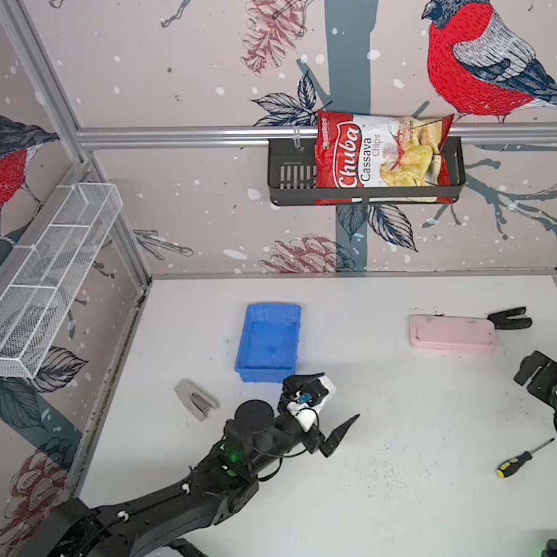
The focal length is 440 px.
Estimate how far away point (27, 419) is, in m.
0.82
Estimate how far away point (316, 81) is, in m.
0.90
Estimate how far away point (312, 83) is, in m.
0.90
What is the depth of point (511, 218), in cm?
114.5
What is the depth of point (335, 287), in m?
1.26
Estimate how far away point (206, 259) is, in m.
1.23
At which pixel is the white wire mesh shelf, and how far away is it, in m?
(46, 270), 0.814 m
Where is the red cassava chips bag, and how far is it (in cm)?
(356, 149), 88.5 cm
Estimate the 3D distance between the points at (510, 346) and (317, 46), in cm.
78.2
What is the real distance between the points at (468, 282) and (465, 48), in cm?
60.8
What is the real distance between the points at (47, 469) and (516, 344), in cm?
105.4
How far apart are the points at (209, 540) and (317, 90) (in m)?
0.90
